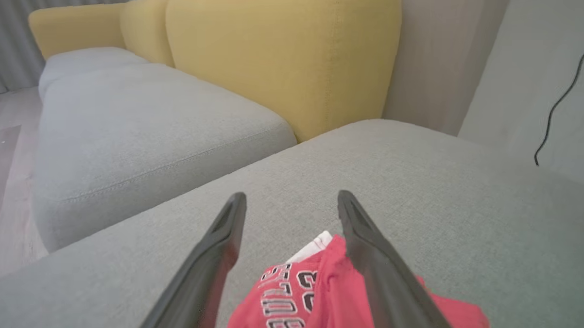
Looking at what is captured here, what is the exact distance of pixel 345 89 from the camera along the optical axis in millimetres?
629

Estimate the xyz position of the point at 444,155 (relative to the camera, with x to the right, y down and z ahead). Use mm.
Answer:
(273, -15, 424)

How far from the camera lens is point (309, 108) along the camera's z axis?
0.664 m

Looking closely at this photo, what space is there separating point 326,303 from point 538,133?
38.88 inches

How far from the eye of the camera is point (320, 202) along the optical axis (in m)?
0.298

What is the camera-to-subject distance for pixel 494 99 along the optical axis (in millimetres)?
802

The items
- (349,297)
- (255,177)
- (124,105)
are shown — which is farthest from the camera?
(124,105)

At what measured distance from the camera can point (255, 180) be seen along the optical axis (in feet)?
1.142

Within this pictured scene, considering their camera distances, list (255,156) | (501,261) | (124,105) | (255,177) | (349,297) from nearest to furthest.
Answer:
(349,297), (501,261), (255,177), (255,156), (124,105)

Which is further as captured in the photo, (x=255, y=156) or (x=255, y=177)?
(x=255, y=156)

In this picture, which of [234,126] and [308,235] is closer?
[308,235]

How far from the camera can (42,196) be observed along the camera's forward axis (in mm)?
407

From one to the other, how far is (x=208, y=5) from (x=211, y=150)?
740 mm

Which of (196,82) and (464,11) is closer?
(464,11)

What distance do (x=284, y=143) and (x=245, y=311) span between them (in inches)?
20.45

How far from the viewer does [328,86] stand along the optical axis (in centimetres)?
61.4

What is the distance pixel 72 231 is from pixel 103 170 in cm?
11.7

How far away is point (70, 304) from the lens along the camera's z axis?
184 millimetres

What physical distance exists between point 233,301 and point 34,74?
12.136 ft

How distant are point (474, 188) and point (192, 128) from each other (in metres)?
0.566

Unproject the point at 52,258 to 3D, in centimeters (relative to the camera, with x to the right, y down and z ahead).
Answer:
(-25.3, 10.0, 23.0)

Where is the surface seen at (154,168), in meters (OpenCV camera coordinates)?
(-0.270, 0.008, 0.461)

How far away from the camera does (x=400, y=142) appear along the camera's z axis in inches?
18.20
